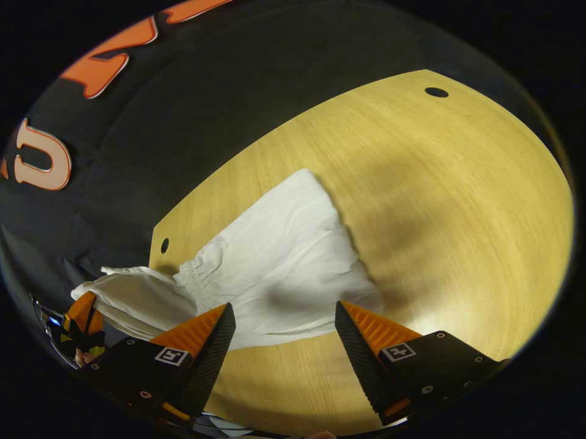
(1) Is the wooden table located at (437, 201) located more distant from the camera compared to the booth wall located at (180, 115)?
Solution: No
